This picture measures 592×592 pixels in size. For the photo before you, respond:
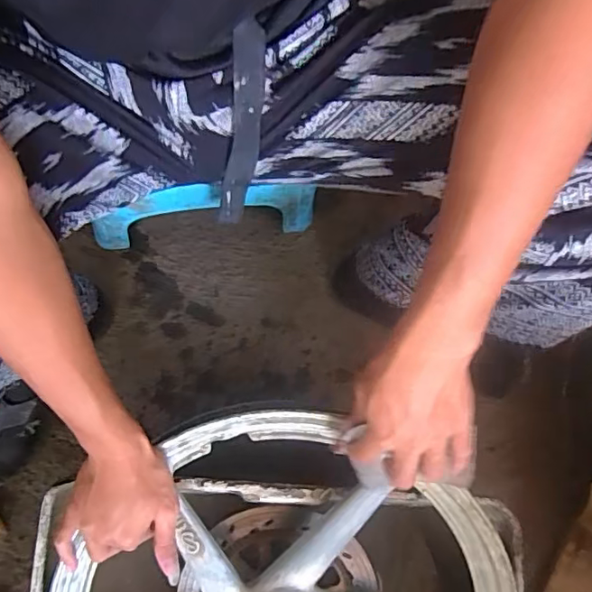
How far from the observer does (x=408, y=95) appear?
0.420 metres

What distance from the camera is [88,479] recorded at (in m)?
0.449

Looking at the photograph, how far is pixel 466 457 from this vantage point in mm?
449

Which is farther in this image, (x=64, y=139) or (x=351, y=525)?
(x=351, y=525)

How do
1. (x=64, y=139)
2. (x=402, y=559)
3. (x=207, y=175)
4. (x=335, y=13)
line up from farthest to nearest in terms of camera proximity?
(x=402, y=559)
(x=207, y=175)
(x=335, y=13)
(x=64, y=139)

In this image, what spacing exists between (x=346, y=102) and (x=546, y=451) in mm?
499

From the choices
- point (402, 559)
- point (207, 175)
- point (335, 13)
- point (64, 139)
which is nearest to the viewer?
point (64, 139)

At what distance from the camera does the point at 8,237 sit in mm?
302

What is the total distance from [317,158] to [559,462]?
489 millimetres

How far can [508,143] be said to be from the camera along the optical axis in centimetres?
32.3

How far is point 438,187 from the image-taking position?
43.2cm

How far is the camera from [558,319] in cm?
52.7

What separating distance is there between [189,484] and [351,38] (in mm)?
419

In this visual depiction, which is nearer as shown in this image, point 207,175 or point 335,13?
point 335,13

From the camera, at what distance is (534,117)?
12.29 inches

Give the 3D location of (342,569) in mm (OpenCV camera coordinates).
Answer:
(48, 295, 564)

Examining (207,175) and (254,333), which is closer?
(207,175)

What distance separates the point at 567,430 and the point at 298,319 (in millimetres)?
356

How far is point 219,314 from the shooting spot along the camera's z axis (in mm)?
713

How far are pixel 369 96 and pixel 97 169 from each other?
0.719 feet

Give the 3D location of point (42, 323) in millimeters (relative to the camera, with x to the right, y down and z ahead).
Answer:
(-163, 18, 335)

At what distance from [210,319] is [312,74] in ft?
1.140

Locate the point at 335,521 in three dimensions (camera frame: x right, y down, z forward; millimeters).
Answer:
(36, 218, 511)
